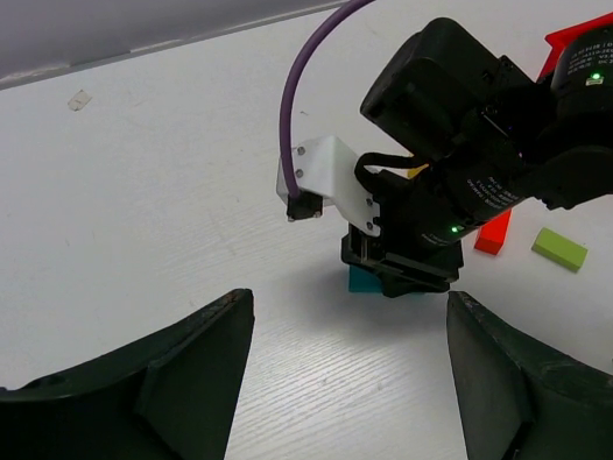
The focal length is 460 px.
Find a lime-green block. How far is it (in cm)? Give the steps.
Pixel: (550, 243)
Endpoints: (536, 238), (583, 261)
Span in the image = √((583 − 536)² + (261 − 238)²) = 52 px
Actual span ≈ 5.1 cm
Depth = focal length × actual span / span in the image = 460 × 5.1 / 52 = 45.1 cm
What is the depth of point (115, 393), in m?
0.071
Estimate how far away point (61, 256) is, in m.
0.445
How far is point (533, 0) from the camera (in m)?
0.673
